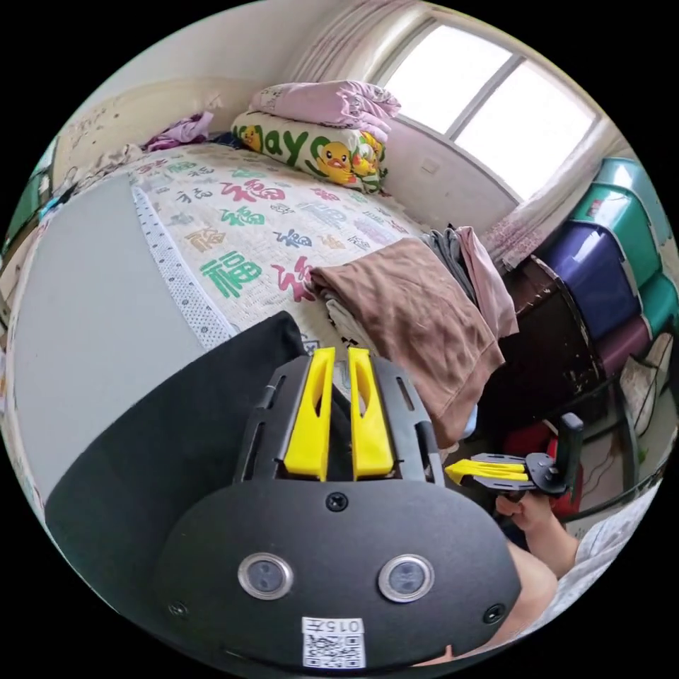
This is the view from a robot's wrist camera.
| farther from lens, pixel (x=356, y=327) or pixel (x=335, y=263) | pixel (x=335, y=263) |
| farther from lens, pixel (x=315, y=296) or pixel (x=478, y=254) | pixel (x=478, y=254) |
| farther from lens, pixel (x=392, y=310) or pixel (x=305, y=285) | pixel (x=305, y=285) |
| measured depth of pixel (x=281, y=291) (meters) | 0.41 |
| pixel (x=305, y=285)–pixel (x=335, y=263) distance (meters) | 0.14 |
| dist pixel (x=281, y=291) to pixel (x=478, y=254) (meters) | 0.72 |
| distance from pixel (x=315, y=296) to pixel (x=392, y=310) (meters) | 0.18 |
